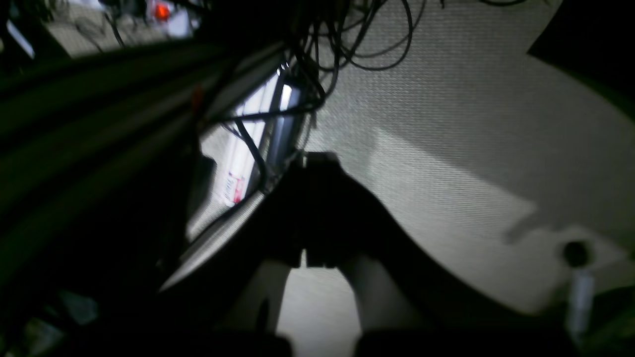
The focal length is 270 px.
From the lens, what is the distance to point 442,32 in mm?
359
